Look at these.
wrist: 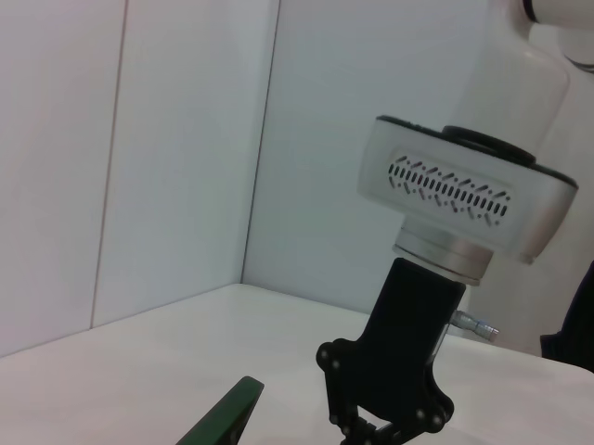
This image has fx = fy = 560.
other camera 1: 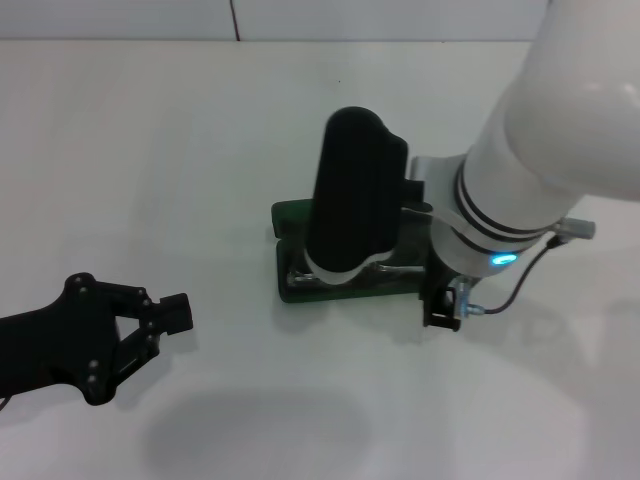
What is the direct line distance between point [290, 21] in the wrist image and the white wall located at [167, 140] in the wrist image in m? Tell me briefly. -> About 0.380 metres, straight-line.
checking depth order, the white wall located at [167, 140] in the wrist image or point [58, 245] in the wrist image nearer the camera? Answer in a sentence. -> The closer one is point [58, 245] in the wrist image.
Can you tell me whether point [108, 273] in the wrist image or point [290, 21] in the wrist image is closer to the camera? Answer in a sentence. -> Point [108, 273] in the wrist image is nearer.
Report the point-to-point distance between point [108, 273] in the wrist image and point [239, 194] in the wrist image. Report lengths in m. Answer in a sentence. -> It's about 0.352 metres.
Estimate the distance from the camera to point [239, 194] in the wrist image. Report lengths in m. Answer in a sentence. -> It's about 1.009 metres away.
